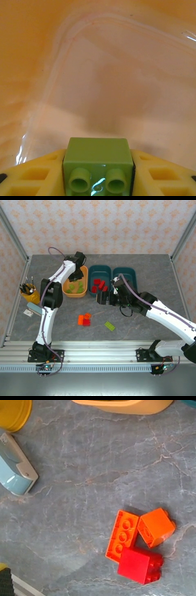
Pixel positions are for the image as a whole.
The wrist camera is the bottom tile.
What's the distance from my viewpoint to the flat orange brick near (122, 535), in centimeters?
Approximately 35.3 cm.
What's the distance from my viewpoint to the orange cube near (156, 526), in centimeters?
Approximately 31.3 cm.
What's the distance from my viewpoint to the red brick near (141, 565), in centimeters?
Approximately 30.6 cm.
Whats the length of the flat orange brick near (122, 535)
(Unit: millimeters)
Approximately 63 mm.
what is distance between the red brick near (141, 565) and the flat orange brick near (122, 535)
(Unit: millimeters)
Approximately 58 mm.
